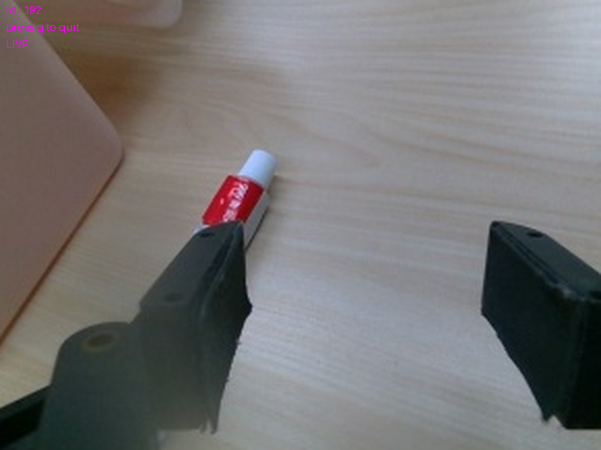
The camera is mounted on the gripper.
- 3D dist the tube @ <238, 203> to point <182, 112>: 9.8 centimetres
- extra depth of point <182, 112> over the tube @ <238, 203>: 6.9 centimetres
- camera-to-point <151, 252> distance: 21.6 centimetres
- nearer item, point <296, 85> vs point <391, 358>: Point <391, 358>
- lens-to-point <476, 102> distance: 21.4 centimetres
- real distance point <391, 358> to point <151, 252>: 12.1 centimetres
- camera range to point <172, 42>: 30.3 centimetres
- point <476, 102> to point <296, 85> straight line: 9.7 centimetres
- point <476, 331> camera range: 16.0 centimetres
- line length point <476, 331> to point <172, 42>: 26.2 centimetres
